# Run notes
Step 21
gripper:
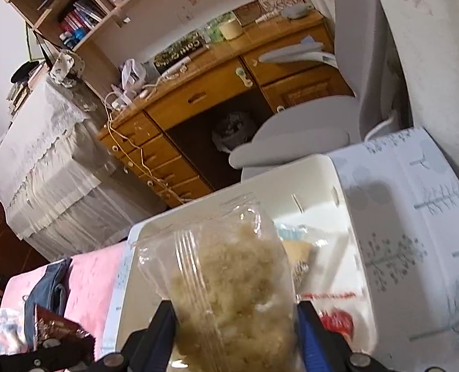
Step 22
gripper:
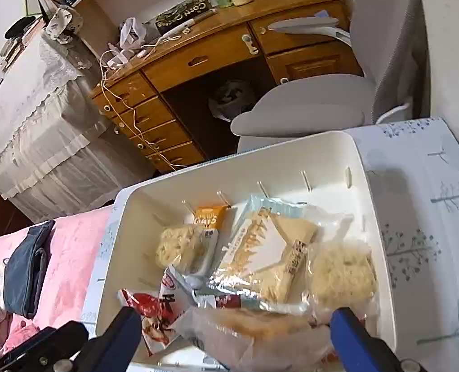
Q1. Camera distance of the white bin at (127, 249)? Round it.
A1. approximately 36cm

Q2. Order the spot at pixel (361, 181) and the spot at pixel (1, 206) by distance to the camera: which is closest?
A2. the spot at pixel (361, 181)

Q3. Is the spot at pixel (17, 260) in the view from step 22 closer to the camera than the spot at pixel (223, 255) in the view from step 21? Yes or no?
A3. no

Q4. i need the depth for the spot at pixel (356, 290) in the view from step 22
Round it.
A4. approximately 21cm

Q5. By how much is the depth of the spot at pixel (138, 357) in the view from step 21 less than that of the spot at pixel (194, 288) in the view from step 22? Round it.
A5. 26cm

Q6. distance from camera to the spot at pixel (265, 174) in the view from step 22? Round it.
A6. approximately 35cm

